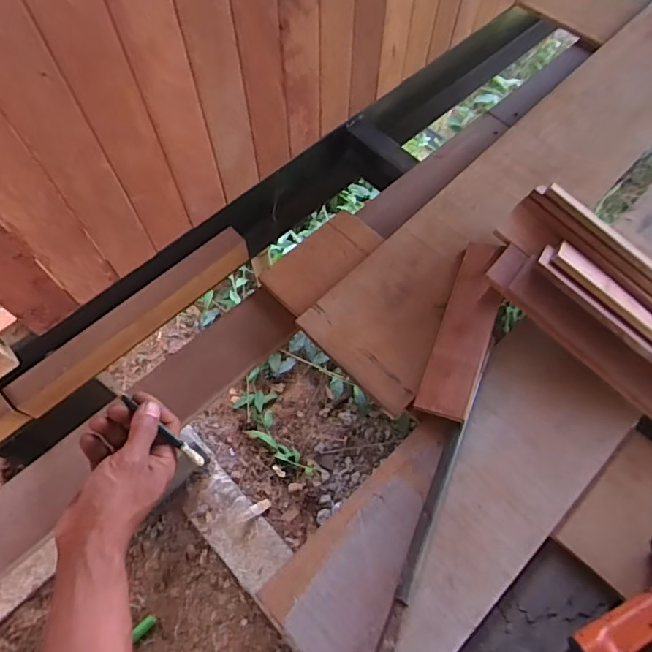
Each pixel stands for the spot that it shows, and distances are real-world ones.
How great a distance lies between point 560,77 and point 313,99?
0.492 meters

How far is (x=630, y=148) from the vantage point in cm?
84.8

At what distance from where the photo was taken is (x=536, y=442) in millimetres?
619

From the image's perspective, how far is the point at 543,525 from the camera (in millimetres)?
575

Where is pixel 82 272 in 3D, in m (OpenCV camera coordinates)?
(-0.326, -0.072, 0.668)

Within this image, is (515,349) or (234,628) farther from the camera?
(234,628)

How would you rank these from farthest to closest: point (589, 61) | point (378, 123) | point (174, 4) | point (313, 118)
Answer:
point (378, 123)
point (589, 61)
point (313, 118)
point (174, 4)

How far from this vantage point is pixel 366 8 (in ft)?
2.320

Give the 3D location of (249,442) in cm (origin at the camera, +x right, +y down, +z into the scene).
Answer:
(-23.2, 35.4, 151.5)

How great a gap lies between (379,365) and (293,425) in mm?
930

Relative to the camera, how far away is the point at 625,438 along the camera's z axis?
620 millimetres

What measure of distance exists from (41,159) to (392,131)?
80.5cm

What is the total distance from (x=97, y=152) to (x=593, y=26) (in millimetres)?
966

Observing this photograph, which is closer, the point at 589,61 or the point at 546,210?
the point at 546,210

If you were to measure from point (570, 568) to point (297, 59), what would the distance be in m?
0.721

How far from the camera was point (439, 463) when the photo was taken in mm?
603

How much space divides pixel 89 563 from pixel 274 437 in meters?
1.151

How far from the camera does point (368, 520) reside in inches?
22.85

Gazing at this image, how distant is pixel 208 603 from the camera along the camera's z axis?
1328mm

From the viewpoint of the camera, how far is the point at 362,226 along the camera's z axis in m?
0.780

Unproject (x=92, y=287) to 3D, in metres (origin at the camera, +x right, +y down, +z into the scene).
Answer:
(-0.327, -0.054, 0.698)

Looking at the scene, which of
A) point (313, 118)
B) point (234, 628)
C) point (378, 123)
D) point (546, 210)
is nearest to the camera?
point (546, 210)

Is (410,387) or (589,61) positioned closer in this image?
(410,387)
